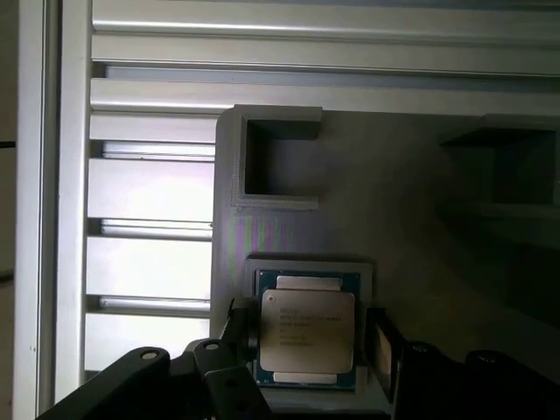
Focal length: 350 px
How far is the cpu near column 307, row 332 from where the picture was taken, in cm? The cpu near column 307, row 332 has a depth from the camera of 15.4 cm.
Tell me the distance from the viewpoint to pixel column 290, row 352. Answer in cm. From the viewpoint of this photo, pixel column 290, row 352 is 15.5 cm away.
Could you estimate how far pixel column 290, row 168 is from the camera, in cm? From the lens, pixel column 290, row 168 is about 16.6 cm away.
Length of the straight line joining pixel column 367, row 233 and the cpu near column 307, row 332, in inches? Measured in 3D, the distance from pixel column 367, row 233 to the cpu near column 307, row 332 is 2.1 in.
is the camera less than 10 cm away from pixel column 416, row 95 no
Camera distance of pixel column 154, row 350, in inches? The distance from the camera to pixel column 154, row 350 is 4.1 in.
